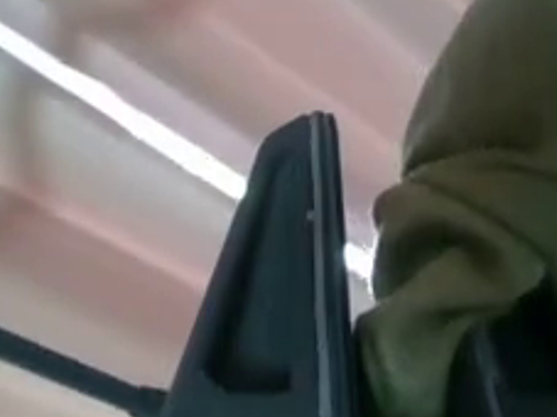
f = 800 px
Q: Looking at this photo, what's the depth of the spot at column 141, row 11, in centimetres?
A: About 68.8 centimetres
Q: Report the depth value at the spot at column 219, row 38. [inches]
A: About 29.1 inches
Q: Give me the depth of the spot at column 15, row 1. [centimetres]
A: About 60.9 centimetres
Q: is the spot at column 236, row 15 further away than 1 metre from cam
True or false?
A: False
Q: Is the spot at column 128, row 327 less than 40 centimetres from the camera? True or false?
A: False
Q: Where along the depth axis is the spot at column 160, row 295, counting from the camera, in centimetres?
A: About 82.0 centimetres
